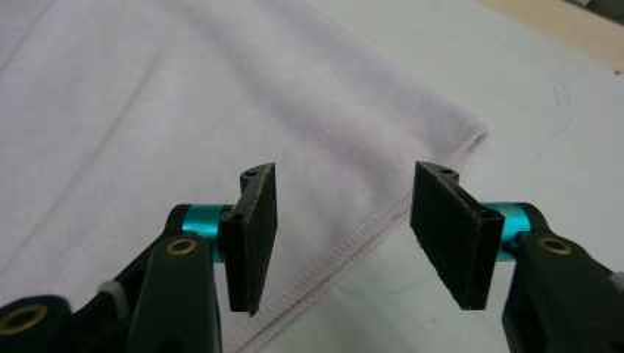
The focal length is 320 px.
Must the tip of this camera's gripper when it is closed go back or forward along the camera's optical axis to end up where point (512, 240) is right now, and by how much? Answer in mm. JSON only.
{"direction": "back", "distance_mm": 38}

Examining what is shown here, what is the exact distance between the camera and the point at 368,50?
20.2cm

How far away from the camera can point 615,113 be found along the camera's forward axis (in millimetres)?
172

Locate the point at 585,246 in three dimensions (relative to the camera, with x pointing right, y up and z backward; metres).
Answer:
(0.121, -0.031, -0.140)

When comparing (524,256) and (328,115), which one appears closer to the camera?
(524,256)

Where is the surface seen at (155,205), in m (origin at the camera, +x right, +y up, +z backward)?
(-0.077, -0.014, -0.156)

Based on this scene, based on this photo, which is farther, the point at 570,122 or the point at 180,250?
the point at 570,122

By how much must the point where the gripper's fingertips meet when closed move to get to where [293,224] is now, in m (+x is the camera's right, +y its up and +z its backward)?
(-0.017, -0.016, -0.037)

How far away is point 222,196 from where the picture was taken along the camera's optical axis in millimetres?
156

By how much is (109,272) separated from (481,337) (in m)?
0.160

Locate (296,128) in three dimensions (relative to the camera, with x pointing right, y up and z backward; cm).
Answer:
(-0.8, 2.6, -17.2)

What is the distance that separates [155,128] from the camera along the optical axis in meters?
0.178

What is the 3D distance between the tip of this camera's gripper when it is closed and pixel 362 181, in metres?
0.050

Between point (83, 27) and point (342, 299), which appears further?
point (83, 27)

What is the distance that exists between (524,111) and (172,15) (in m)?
0.236

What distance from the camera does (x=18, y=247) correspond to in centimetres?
15.0

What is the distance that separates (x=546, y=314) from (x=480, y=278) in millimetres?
17

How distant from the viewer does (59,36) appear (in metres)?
0.226

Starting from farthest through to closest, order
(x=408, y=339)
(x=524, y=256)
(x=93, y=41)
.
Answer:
(x=93, y=41)
(x=408, y=339)
(x=524, y=256)

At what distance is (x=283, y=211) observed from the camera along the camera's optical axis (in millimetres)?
152

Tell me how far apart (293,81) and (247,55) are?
3.8 cm

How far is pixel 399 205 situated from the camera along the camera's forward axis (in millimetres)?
153

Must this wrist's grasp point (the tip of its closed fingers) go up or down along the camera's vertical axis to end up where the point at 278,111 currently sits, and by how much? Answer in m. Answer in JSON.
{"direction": "up", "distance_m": 0.043}

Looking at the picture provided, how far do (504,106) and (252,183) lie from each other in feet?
0.516

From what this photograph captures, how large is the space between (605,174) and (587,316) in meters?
0.147

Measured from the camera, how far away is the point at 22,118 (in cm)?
18.9

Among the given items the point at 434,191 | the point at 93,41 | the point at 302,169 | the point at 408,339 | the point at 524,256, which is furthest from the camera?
the point at 93,41
